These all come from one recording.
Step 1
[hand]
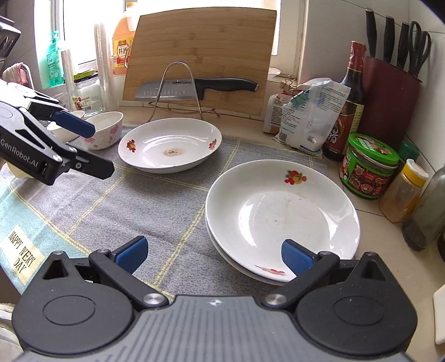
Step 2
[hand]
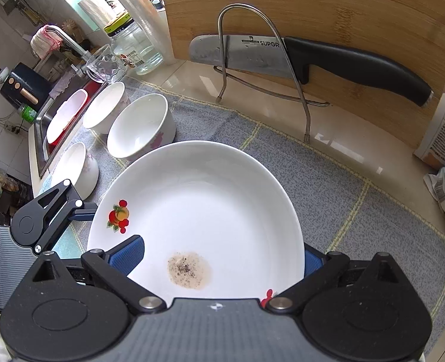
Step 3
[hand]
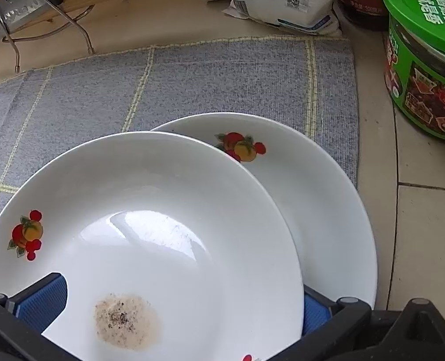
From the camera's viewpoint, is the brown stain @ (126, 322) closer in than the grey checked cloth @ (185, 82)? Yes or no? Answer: Yes
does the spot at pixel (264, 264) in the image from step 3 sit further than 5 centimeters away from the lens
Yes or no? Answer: Yes
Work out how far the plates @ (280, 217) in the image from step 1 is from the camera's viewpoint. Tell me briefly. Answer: Maybe 25.2 centimeters.
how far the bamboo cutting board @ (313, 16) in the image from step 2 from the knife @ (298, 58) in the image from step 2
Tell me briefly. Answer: Around 4.4 centimeters, point to point.
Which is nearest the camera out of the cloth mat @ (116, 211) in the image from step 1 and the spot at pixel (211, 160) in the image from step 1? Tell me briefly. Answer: I'd say the cloth mat @ (116, 211) in the image from step 1.
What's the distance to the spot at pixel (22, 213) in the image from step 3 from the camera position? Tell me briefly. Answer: The depth is 15.3 centimeters.
